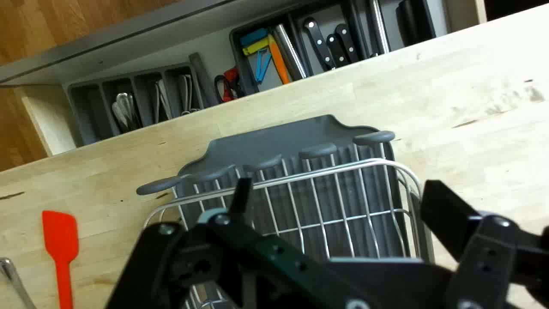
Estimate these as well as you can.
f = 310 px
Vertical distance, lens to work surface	43.8 cm.
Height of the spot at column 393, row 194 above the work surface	4.8 cm.
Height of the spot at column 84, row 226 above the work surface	0.0 cm.
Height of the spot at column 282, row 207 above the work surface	4.8 cm.
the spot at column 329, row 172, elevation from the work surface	6.5 cm.
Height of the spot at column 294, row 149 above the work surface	3.5 cm.
